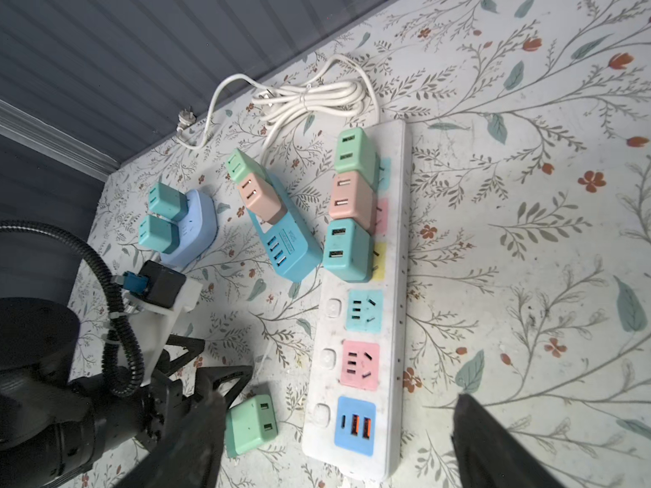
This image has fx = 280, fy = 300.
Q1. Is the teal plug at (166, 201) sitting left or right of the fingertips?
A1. For the teal plug at (166, 201), it's left.

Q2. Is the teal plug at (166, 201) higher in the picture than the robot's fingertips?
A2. Yes.

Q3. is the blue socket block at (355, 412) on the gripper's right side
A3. yes

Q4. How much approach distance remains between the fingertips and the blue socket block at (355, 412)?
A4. It's 85 mm.

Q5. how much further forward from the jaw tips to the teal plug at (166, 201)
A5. About 332 mm.

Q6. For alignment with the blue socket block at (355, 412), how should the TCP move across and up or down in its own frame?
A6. Shift 15 mm to the right and 125 mm down.

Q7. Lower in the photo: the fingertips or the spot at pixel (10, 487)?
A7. In the photo, the spot at pixel (10, 487) appears lower than the fingertips.

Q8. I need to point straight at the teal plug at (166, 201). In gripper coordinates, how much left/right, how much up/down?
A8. Aligning the claw with the teal plug at (166, 201) in the gripper's frame takes 242 mm to the left and 42 mm down.

